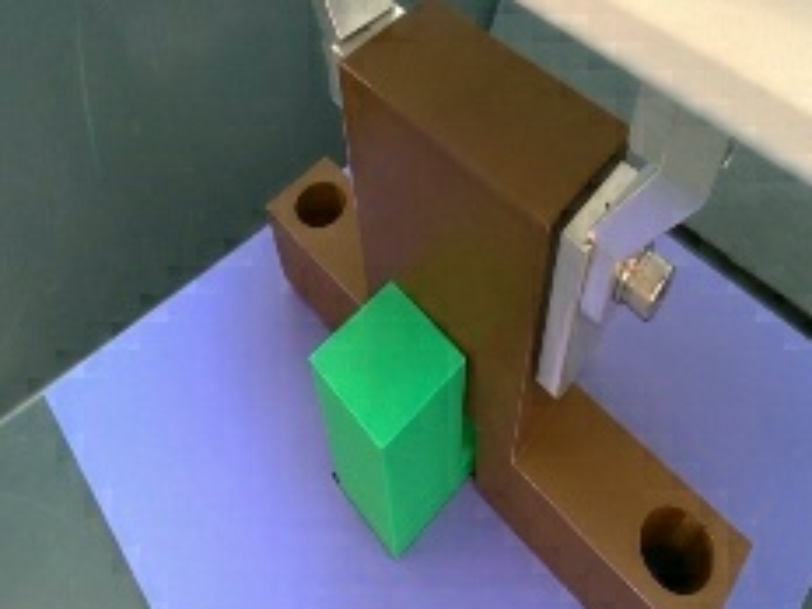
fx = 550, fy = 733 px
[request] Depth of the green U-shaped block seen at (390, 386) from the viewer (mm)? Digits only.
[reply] 142
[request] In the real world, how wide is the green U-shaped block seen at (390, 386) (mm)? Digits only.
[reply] 61
